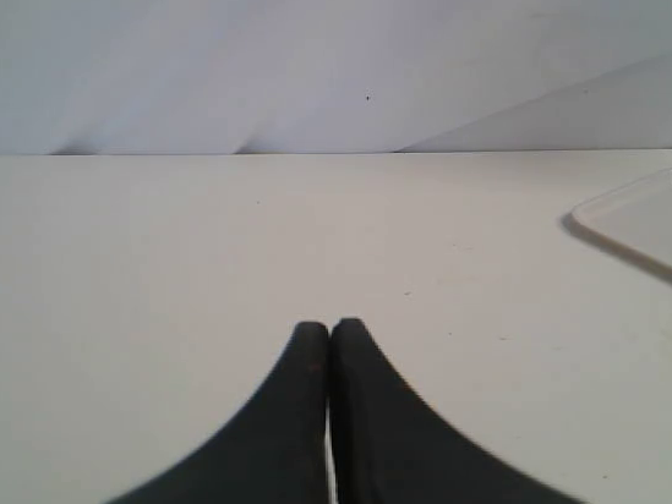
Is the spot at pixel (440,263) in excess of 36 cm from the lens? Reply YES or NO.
YES.
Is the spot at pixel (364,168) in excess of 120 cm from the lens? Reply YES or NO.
NO.
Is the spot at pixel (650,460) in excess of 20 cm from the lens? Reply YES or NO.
YES.
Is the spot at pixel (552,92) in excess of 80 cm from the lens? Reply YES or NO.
NO.
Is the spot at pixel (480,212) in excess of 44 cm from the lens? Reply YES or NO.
YES.
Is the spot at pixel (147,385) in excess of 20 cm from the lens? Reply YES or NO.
YES.
